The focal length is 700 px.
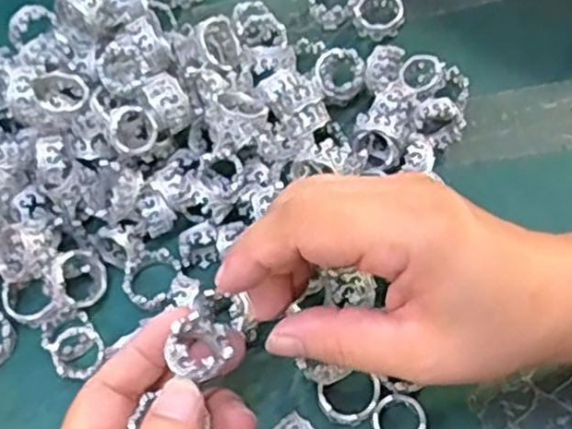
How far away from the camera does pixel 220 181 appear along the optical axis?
1.146 feet

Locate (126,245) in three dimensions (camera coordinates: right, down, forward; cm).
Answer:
(-7.5, 1.5, 33.4)

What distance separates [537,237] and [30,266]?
0.22m

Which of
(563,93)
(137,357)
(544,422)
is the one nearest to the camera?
(137,357)

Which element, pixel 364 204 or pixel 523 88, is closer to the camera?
pixel 364 204

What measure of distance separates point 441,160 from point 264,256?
0.540 ft

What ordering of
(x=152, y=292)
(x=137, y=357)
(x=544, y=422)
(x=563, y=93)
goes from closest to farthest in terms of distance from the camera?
(x=137, y=357), (x=544, y=422), (x=152, y=292), (x=563, y=93)

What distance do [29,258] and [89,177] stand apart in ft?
0.16

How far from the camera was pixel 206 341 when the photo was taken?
0.26 metres

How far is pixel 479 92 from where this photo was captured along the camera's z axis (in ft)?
1.23

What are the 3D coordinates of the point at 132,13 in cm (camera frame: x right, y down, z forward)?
(-7.5, -9.9, 35.3)

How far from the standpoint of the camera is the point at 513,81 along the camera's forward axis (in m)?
0.38

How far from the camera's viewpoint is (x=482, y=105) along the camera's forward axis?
372 mm

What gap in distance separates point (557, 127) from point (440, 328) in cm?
18.5

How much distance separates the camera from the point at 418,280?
0.718ft

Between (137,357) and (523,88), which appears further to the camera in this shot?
(523,88)

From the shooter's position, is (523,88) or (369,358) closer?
(369,358)

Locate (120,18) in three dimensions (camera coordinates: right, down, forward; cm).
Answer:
(-8.2, -9.6, 35.4)

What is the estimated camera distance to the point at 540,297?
0.22m

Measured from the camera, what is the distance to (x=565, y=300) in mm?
228

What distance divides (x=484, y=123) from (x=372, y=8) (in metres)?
0.10

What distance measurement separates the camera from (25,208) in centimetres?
34.1

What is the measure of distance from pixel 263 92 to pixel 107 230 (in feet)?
0.33
